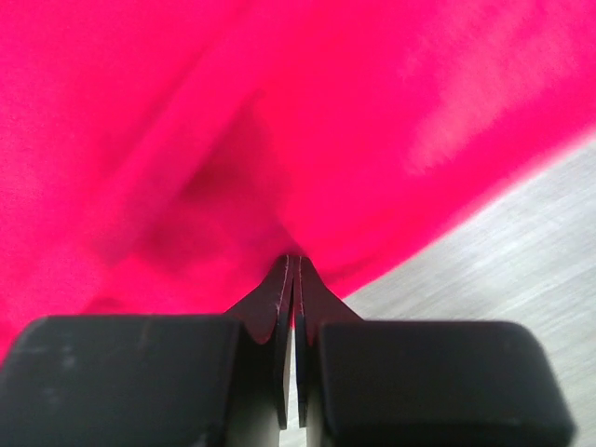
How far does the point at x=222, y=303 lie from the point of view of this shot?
The camera is 16.0 centimetres from the point at x=222, y=303.
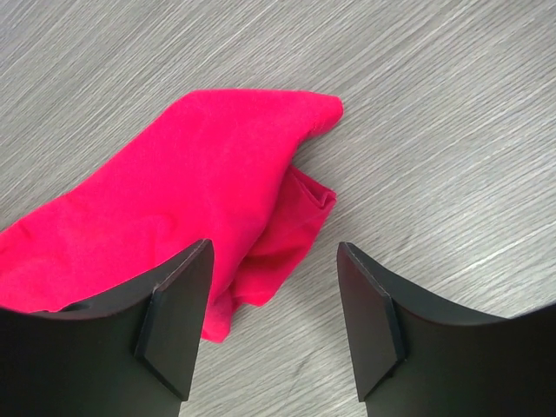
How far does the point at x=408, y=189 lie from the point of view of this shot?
The camera is 21.5 centimetres from the point at x=408, y=189.
